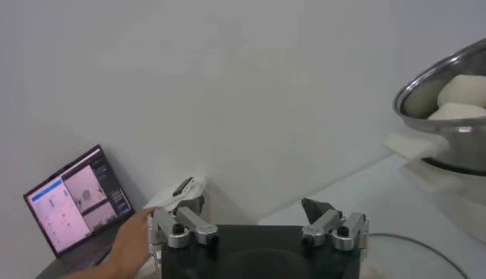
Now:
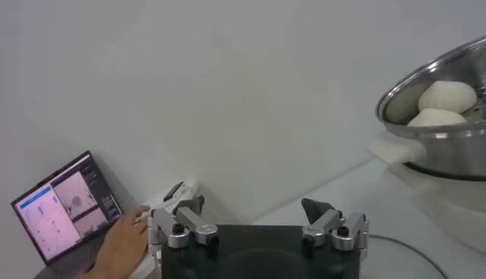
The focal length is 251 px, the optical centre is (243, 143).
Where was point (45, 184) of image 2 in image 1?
[56, 177]
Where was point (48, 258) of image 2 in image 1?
[58, 251]
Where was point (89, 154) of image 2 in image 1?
[99, 148]
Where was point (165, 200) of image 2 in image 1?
[174, 195]
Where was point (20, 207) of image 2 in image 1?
[31, 199]
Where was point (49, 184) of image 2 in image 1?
[60, 178]
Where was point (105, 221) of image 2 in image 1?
[114, 215]
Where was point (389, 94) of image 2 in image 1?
[408, 88]
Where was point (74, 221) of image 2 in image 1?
[83, 214]
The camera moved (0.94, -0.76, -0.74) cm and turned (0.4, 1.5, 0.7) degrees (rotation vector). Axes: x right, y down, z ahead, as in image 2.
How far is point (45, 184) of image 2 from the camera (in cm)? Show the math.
Same point in image 1: (56, 177)
Lens distortion: small
Without the rotation = (56, 177) rotated by (-0.4, -1.5, -0.7) degrees = (46, 182)
Disparity in y = 182 - 184 = -2 px, too small to triangulate
Depth by eye ≈ 80.6 cm
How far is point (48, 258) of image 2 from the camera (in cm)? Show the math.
Same point in image 1: (58, 251)
Lens distortion: small
Without the rotation = (58, 251) rotated by (-0.4, -1.5, -0.7) degrees = (48, 258)
Disparity in x = 48 - 48 = 0 px, too small to triangulate
Depth by eye ≈ 82.8 cm
